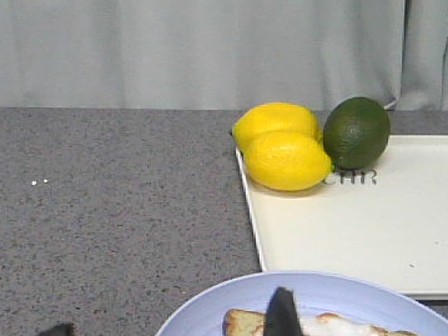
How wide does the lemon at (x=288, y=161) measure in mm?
56
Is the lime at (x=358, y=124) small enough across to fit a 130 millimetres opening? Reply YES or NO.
YES
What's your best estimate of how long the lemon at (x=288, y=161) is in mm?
80
